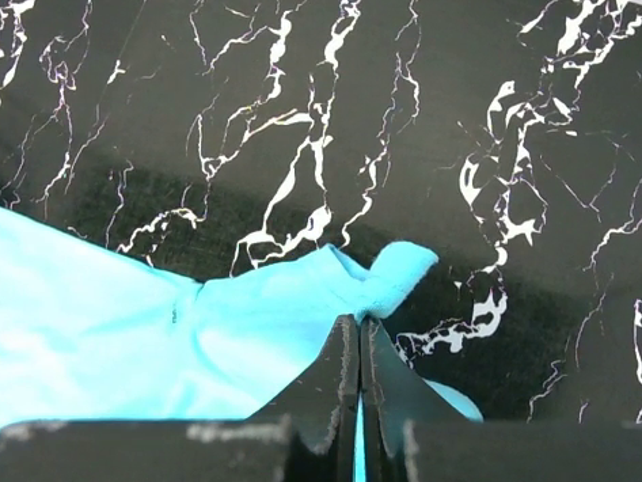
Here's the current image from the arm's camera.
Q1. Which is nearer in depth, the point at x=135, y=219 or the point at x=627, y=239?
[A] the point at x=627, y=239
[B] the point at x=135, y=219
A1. A

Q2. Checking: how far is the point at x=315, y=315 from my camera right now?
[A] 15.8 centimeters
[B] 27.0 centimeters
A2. B

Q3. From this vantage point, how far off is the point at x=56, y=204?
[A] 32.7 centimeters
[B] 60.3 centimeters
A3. A

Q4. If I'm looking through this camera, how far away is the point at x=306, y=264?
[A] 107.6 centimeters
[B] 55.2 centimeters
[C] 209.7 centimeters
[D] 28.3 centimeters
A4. D

